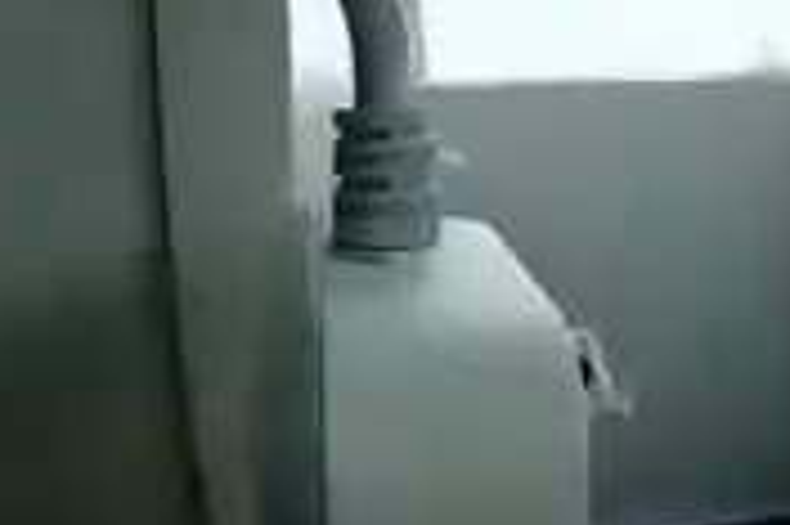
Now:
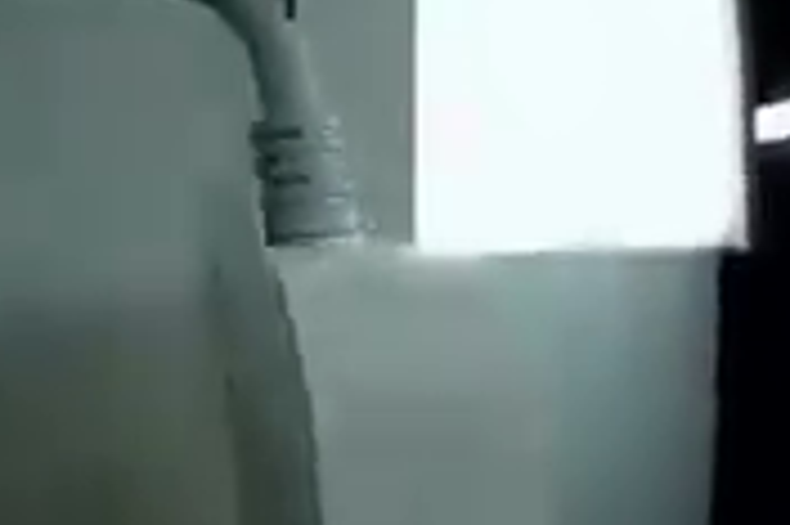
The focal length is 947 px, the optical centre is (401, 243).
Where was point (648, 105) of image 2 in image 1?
out of view
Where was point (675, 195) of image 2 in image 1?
out of view
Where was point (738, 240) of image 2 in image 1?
out of view
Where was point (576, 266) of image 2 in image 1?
[738, 101]
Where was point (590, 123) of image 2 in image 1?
out of view
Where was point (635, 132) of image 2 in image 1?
out of view
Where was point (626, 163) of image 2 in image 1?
out of view
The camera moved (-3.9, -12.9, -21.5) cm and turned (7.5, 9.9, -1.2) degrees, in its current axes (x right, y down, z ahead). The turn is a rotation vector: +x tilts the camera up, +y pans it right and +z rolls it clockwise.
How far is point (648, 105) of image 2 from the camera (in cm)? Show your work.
In image 1: out of view, so can't triangulate
Estimated depth ≈ 327.4 cm
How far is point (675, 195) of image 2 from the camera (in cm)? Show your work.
In image 1: out of view, so can't triangulate
Estimated depth ≈ 329.9 cm
